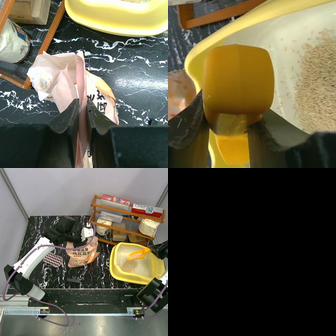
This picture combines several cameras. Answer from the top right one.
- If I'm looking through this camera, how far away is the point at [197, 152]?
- It's about 8.0 cm away.
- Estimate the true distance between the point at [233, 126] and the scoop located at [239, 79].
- approx 3.1 cm
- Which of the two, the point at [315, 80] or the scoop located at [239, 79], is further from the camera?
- It's the point at [315, 80].
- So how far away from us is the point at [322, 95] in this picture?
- Approximately 33.8 cm.
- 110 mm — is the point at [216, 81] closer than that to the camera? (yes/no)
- Yes
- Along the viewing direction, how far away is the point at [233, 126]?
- It's roughly 10.4 cm from the lens.
